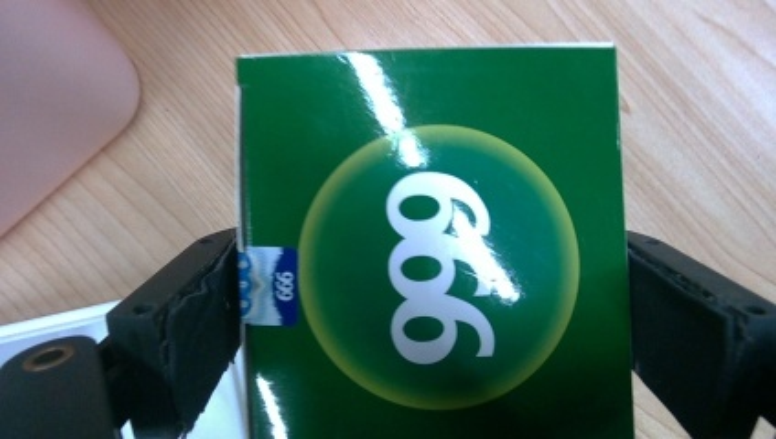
**If you stood in front of the camera, facing it, which way, left or right, would you turn your head to look straight at the small blue label seen at (x=268, y=262)?**
Right

**If the small blue label seen at (x=268, y=262) were knocked straight sideways toward the farther of the photo's left and right edges, which edge would it head for, left or right?**
Right

